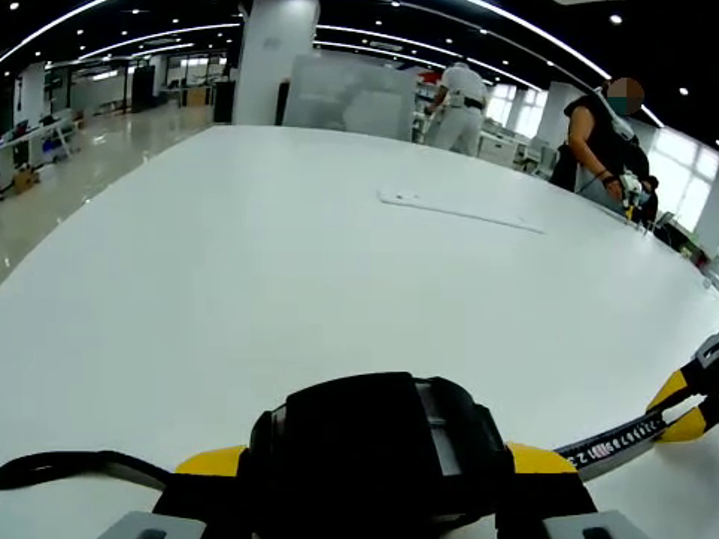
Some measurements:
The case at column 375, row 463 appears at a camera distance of 6.3 centimeters.
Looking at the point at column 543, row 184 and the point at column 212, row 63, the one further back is the point at column 212, row 63.
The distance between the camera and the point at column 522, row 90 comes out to 510.9 centimeters.
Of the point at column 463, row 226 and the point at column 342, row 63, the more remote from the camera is the point at column 342, row 63.
